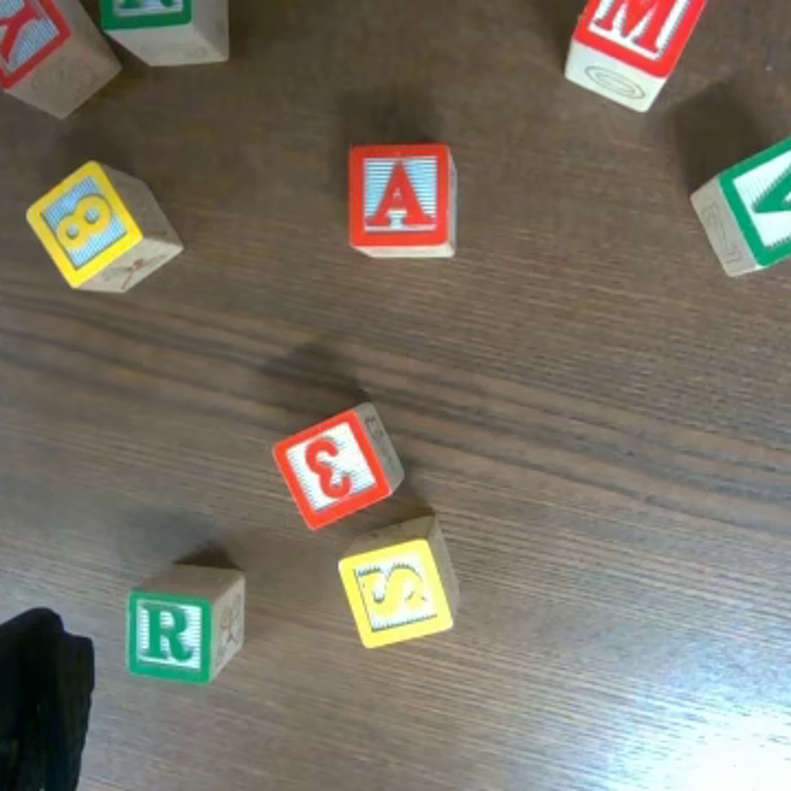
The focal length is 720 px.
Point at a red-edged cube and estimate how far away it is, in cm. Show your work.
Position in the image: (339, 462)
Endpoints: (321, 425), (360, 508)
Size in pixels = sqrt((360 - 321)^2 + (508 - 425)^2) = 92 px
True size: about 2.9 cm
Depth = focal length * true size / size in pixels = 720 * 2.9 / 92 = 22.7 cm
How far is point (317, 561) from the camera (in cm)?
26.1
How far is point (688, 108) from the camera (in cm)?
23.2
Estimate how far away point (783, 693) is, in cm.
24.5
